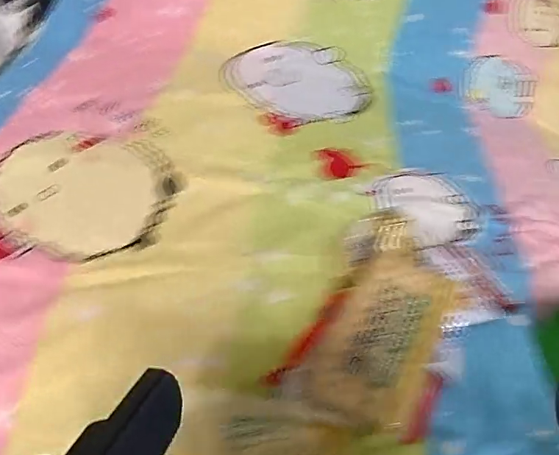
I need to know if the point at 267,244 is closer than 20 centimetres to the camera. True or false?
False.
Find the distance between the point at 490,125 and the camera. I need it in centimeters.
Approximately 53.3 centimetres.
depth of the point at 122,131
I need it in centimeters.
Approximately 37.2 centimetres.
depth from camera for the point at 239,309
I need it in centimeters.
Approximately 28.6 centimetres.
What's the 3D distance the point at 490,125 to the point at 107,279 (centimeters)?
Approximately 49.1 centimetres.
